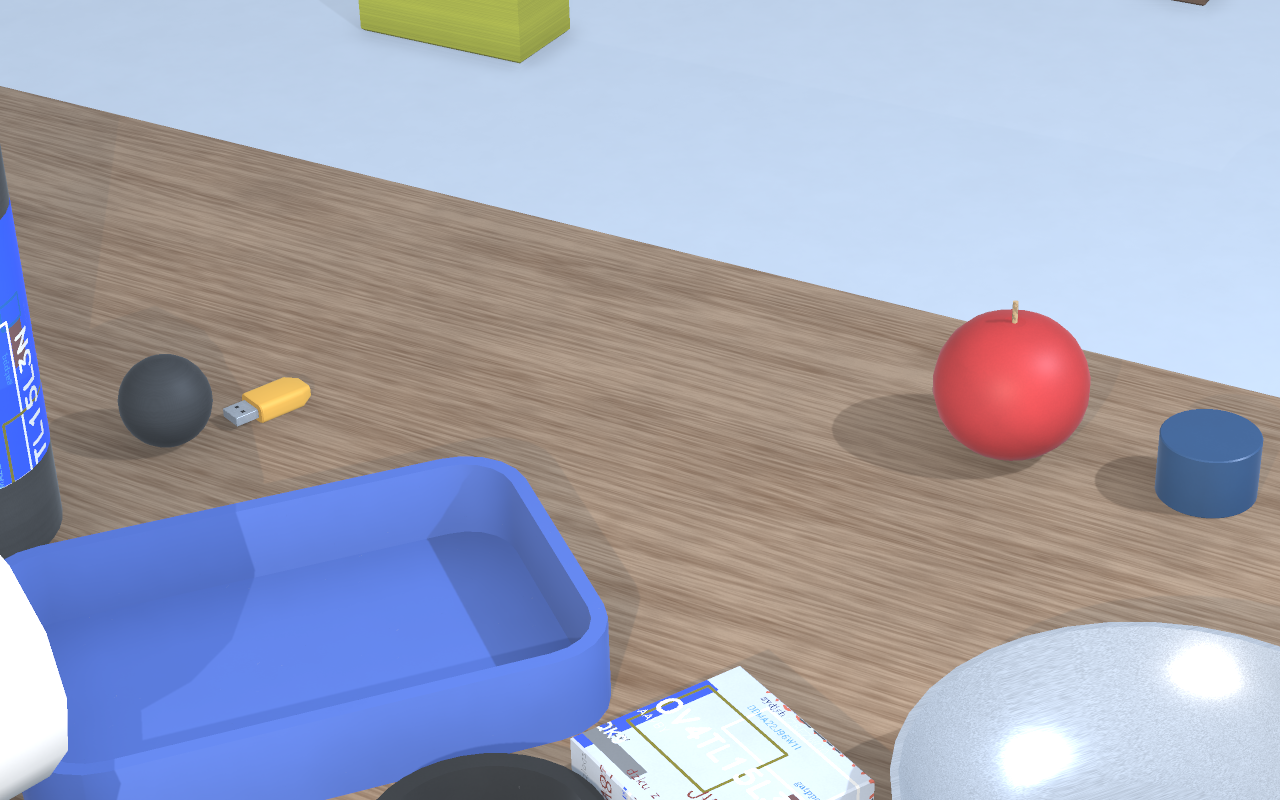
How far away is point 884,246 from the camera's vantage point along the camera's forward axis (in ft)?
10.19

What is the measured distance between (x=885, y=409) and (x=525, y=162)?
2.15m

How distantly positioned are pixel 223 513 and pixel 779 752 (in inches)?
10.78

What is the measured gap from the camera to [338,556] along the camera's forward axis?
111.6 centimetres

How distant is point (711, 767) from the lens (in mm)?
945

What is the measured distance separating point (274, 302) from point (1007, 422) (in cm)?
39.3

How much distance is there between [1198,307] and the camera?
2.96m

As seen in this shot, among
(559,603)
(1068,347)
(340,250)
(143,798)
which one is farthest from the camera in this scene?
(340,250)

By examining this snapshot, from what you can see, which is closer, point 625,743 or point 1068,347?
point 625,743

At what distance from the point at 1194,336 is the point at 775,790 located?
6.762 feet

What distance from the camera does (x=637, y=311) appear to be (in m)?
1.30

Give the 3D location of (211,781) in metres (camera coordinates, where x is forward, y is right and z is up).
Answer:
(0.962, -0.158, -0.140)

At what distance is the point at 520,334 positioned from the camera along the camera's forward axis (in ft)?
4.21

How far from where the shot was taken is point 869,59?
3.57m

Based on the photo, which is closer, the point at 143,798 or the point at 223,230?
the point at 143,798

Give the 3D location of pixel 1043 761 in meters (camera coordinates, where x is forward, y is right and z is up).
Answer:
(0.972, 0.150, -0.134)

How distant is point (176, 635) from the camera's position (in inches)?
42.22
